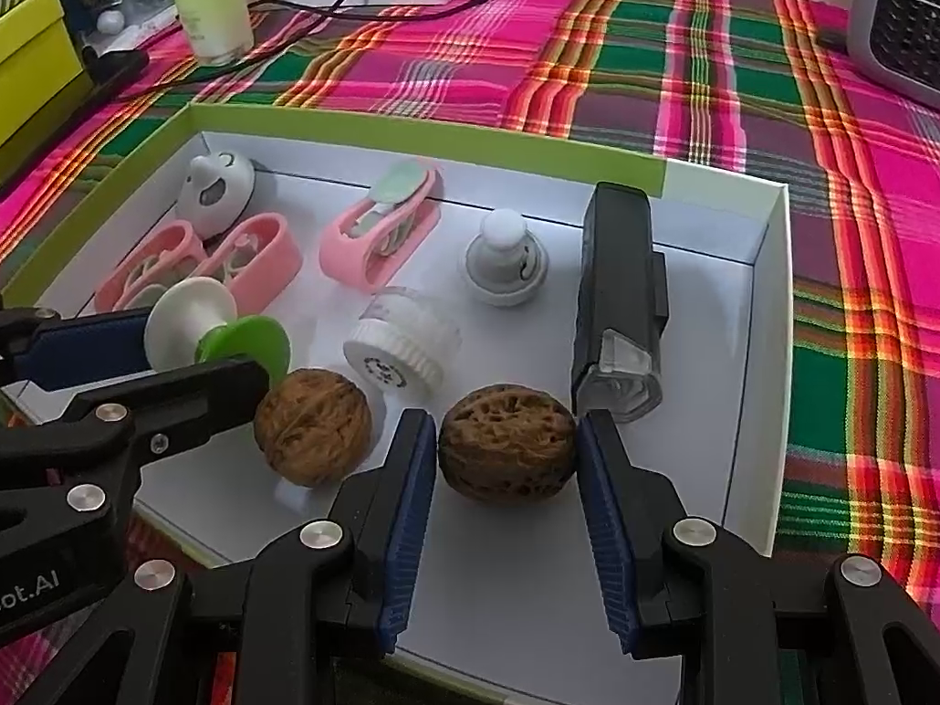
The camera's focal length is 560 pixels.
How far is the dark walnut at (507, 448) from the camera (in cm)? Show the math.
Physical span ≈ 2.6 cm
Edge pixels: (507, 384), (507, 504)
Span in pixels = 504 − 384 = 120 px
Depth = focal length × physical span / span in pixels = 560 × 2.6 / 120 = 12.1 cm
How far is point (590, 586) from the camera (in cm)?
11.4
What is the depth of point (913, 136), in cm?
22.7
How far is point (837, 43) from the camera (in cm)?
29.4
